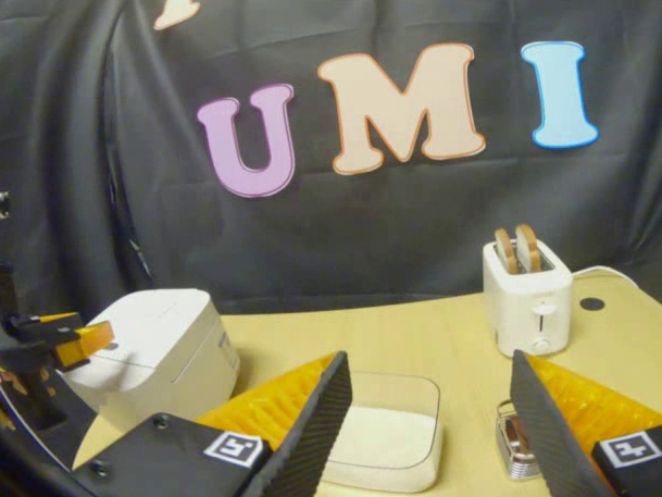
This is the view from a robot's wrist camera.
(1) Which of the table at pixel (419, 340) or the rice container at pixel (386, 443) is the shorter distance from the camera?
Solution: rice container
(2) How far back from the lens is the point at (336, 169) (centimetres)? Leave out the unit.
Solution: 79.3
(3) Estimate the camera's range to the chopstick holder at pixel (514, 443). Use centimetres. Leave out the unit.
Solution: 27.2
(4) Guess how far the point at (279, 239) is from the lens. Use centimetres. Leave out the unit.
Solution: 88.2
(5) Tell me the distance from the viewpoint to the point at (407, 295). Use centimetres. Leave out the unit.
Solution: 88.8
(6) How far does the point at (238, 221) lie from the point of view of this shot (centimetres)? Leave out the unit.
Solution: 88.3
